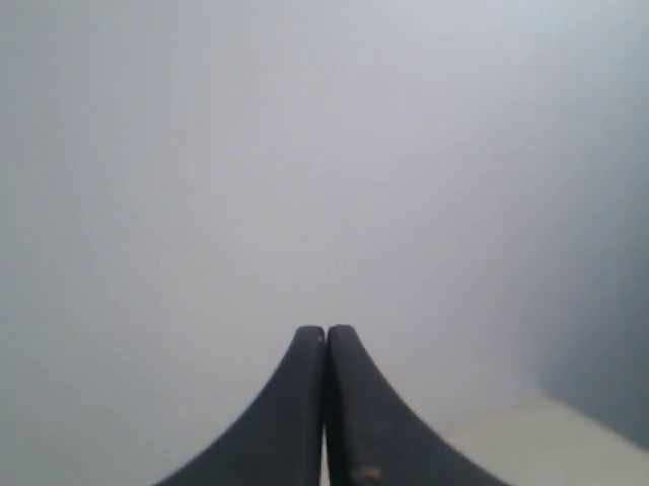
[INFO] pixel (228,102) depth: 565 mm.
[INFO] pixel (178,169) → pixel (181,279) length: 133 mm.
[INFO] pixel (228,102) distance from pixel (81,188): 188 mm.
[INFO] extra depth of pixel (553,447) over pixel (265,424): 535 mm.
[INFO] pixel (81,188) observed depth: 557 mm.
